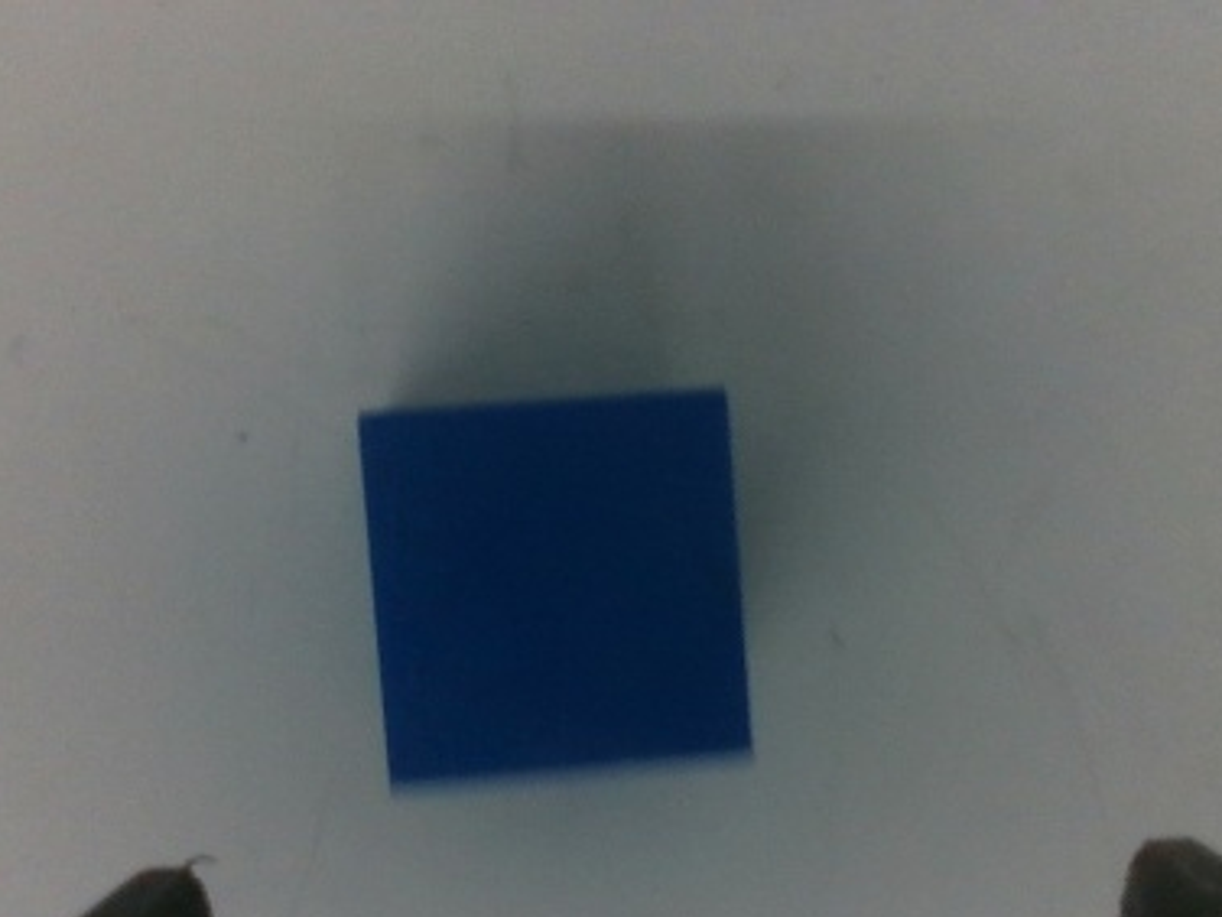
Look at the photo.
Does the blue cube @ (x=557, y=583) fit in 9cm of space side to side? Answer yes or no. yes
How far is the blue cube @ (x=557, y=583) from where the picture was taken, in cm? 19
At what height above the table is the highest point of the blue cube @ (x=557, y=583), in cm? 5
